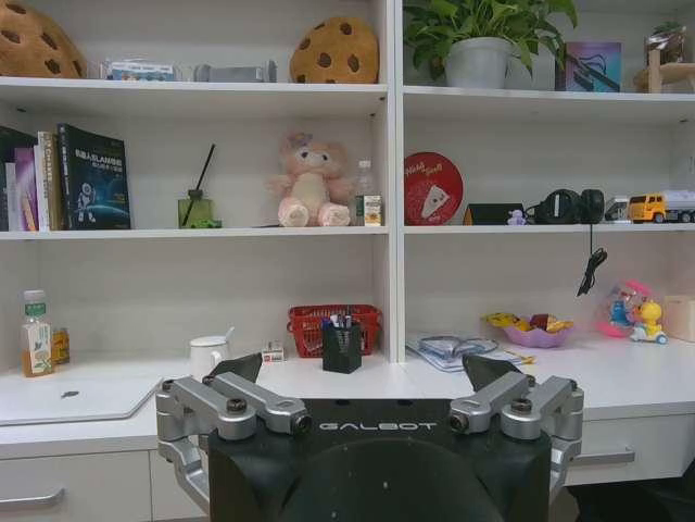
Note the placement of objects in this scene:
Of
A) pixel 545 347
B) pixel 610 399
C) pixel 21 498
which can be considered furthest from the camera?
pixel 545 347

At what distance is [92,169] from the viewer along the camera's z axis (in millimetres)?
1066

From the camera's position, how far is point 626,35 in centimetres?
129.1

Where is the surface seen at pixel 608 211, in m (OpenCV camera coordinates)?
(0.761, -0.152, 1.201)

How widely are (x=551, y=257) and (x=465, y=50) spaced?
0.68 m

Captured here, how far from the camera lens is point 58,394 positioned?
0.83 meters

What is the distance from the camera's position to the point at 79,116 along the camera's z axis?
1.15 m

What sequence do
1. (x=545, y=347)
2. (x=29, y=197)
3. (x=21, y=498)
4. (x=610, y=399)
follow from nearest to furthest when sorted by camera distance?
(x=21, y=498) < (x=610, y=399) < (x=29, y=197) < (x=545, y=347)

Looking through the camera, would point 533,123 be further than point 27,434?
Yes

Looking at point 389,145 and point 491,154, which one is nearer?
point 389,145

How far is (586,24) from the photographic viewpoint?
1.27 metres

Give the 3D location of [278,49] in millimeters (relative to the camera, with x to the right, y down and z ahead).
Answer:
(-179, -609, 1195)

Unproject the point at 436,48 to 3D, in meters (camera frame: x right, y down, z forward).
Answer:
(0.238, -0.547, 1.067)

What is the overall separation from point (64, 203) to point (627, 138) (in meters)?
1.62

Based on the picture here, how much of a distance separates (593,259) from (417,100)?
1.948 ft

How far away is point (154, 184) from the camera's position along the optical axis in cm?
118.9

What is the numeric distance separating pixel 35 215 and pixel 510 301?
1325mm

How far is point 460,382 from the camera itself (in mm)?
916

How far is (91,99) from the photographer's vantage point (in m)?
1.01

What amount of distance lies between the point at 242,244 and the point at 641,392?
101.4cm

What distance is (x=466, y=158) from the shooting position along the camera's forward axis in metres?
1.28

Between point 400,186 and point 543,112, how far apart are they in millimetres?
512
